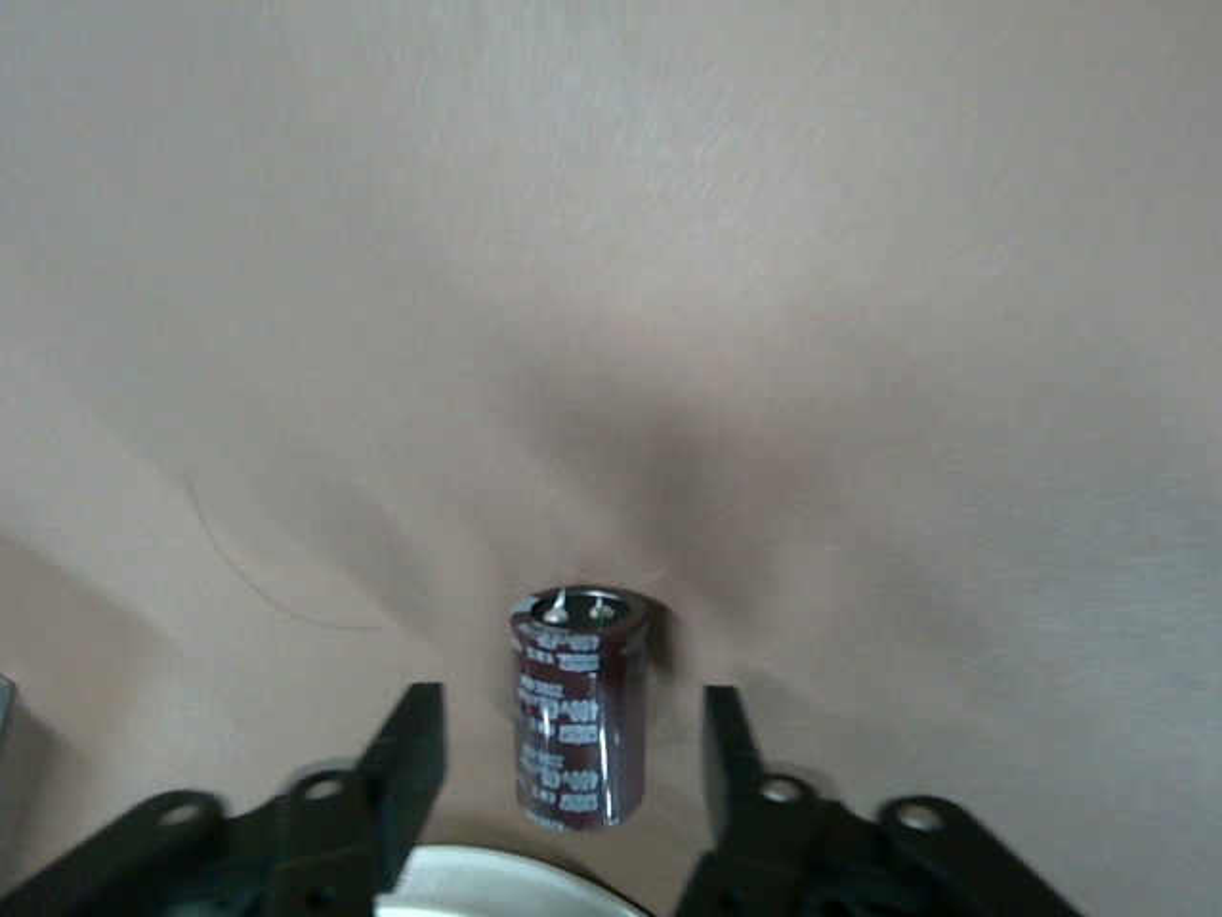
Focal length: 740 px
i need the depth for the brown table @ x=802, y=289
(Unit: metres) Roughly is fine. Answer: 0.15 metres.
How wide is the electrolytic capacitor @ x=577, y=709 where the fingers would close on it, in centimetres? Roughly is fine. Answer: 3 centimetres.
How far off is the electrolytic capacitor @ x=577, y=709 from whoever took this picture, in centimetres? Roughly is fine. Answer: 15 centimetres.
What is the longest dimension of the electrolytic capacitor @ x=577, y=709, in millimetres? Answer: 52 millimetres.
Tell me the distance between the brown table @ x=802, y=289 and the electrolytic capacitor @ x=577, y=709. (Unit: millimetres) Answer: 98 millimetres.
